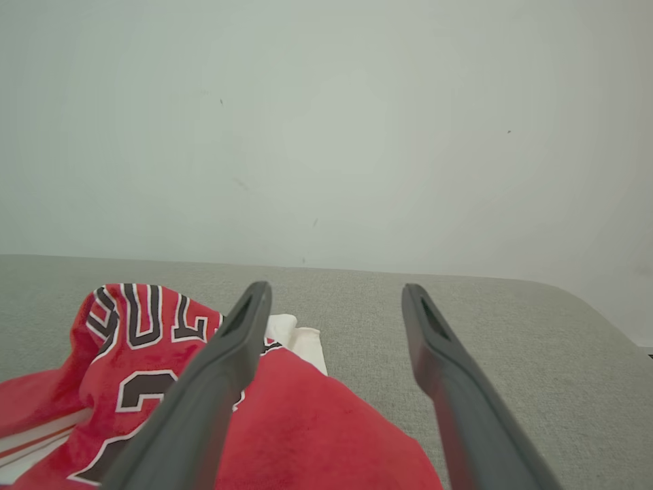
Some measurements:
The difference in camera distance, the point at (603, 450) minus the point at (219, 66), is -0.418 meters.
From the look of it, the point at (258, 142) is 0.686 meters from the camera.
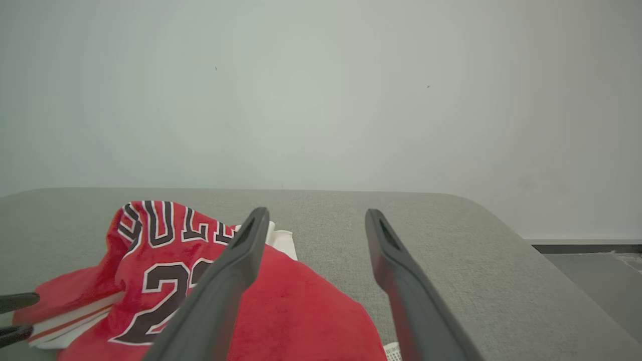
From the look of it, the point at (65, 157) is 0.777 meters from the camera.
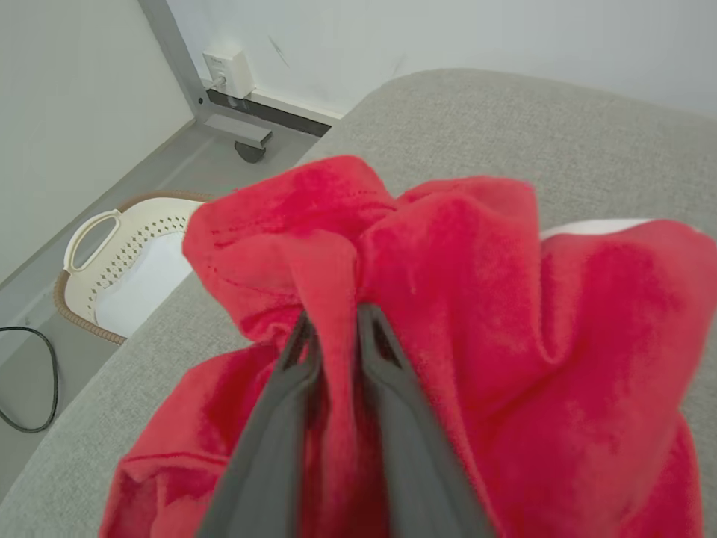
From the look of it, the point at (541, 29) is 0.456 meters from the camera.
